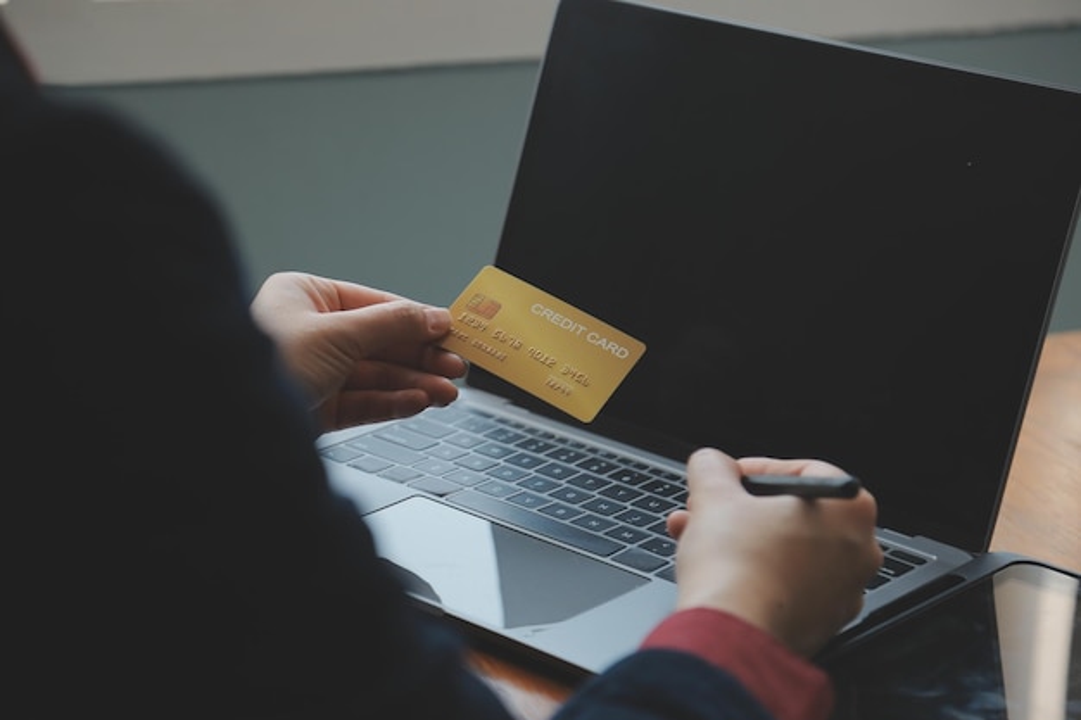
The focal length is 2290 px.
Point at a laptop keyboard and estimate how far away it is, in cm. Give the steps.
Position in the image: (539, 486)
Opposite edges: (322, 449), (912, 568)
Size in the image = √((912 - 322)² + (568 - 449)²) = 602 px
Actual size ≈ 29.7 cm
Depth = focal length · actual size / size in the image = 2290 · 29.7 / 602 = 113.0 cm
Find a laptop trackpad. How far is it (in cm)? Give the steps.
Position in the image: (489, 567)
Opposite edges: (365, 518), (648, 581)
Size in the image = √((648 - 365)² + (581 - 518)²) = 290 px
Actual size ≈ 13.1 cm
Depth = focal length · actual size / size in the image = 2290 · 13.1 / 290 = 103.4 cm
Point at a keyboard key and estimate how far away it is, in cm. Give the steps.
Position in the image: (536, 522)
Opposite edges: (448, 496), (617, 549)
Size in the image = √((617 - 448)² + (549 - 496)²) = 177 px
Actual size ≈ 8.3 cm
Depth = focal length · actual size / size in the image = 2290 · 8.3 / 177 = 107.4 cm
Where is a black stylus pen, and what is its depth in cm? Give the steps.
Position in the image: (800, 486)
Opposite edges: (743, 484), (859, 487)
Size in the image = √((859 - 743)² + (487 - 484)²) = 116 px
Actual size ≈ 4.6 cm
Depth = focal length · actual size / size in the image = 2290 · 4.6 / 116 = 90.8 cm
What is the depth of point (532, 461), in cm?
115.2
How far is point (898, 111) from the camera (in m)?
1.093
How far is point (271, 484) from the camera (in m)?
0.726
